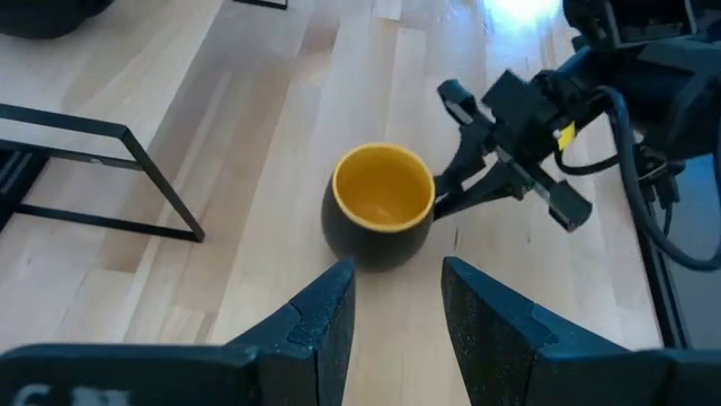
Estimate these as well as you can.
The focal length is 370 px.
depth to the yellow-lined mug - 365 millimeters
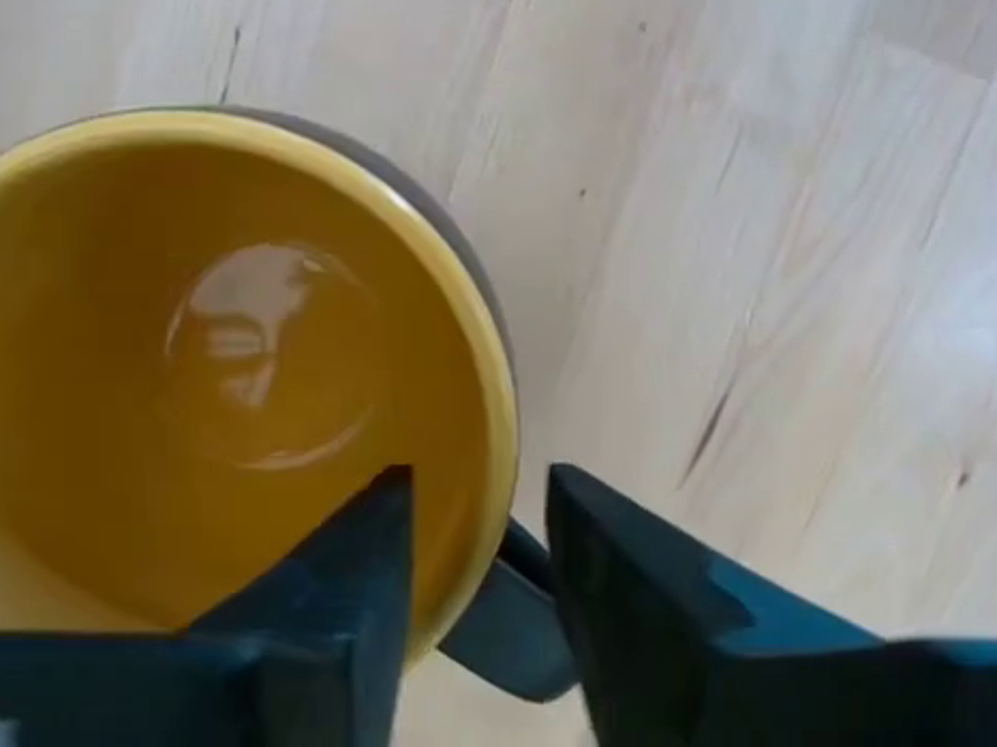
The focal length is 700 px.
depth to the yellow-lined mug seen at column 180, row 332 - 156 millimeters
